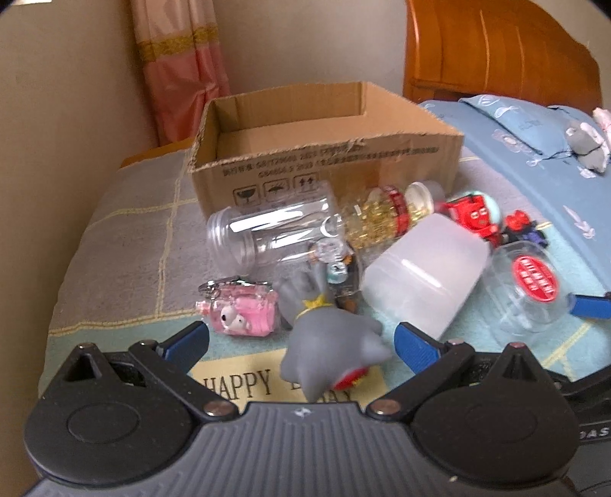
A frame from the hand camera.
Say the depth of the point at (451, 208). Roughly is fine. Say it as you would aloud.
Two hundred seven millimetres
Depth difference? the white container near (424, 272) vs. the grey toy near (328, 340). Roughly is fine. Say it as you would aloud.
Twenty-three millimetres
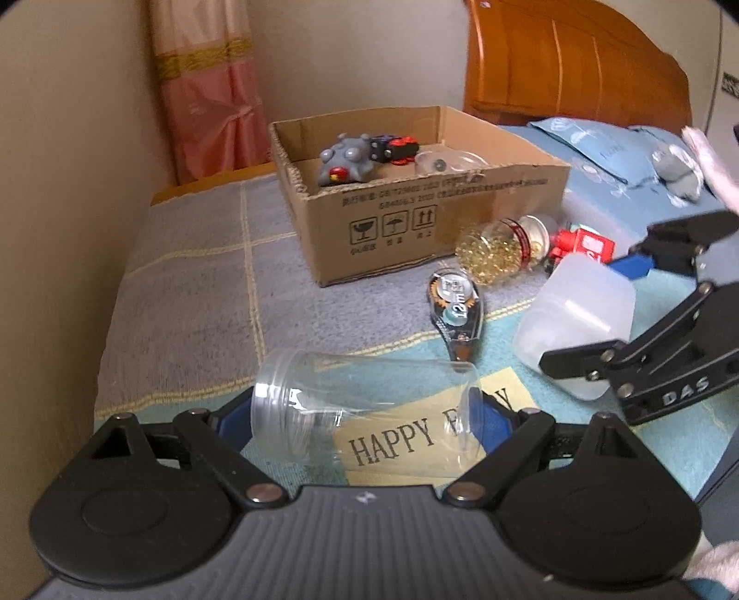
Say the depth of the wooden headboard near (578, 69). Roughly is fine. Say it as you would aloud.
Eight hundred seventy-one millimetres
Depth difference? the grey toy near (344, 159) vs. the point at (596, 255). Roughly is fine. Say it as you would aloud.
One hundred millimetres
